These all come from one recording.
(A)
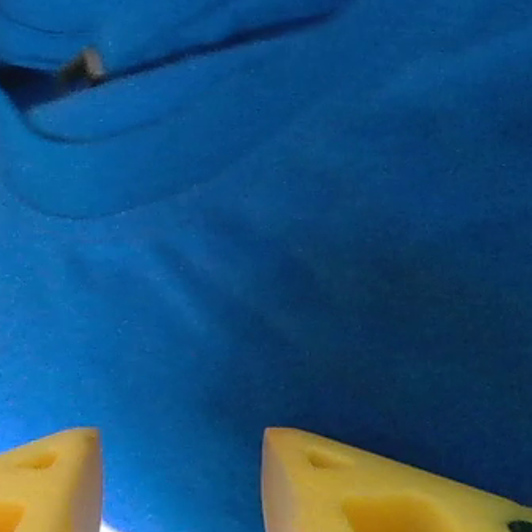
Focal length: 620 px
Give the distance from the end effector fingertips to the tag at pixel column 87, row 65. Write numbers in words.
four inches
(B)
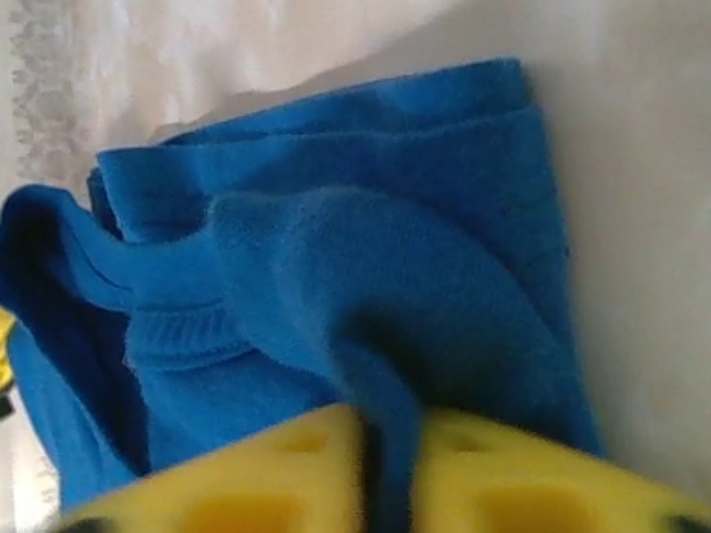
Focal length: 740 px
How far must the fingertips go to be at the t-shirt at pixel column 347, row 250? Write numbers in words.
one inch
